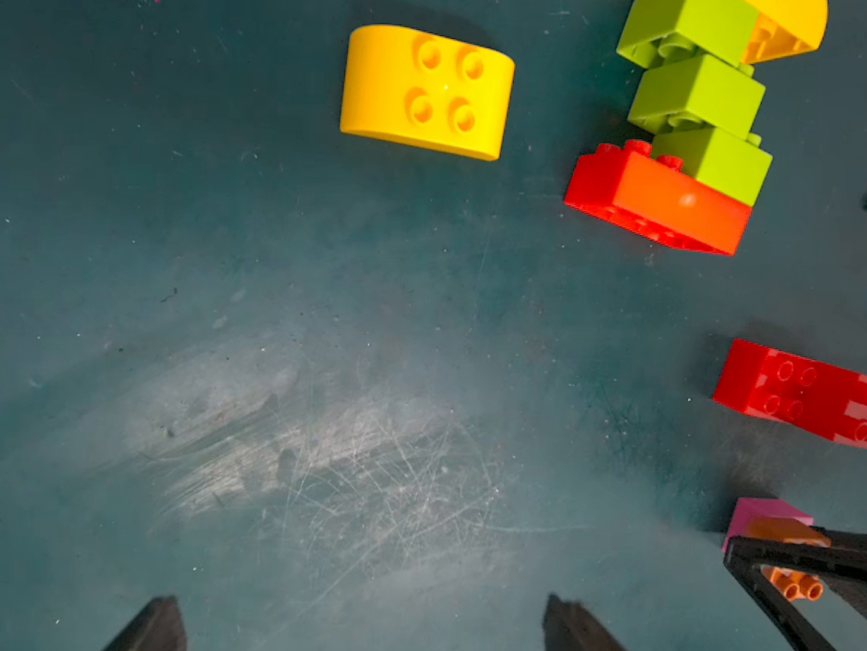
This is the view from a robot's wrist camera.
Q1. Whats the length of the yellow rounded brick @ (x=429, y=88)
(in centimeters) Answer in a sentence.
A1. In the real world, the longest dimension of the yellow rounded brick @ (x=429, y=88) is about 5.9 cm.

Q2. What is the distance between the camera and the yellow rounded brick @ (x=429, y=88) in centimeters? Answer in a sentence.
A2. The yellow rounded brick @ (x=429, y=88) appears at a camera distance of 17.6 cm.

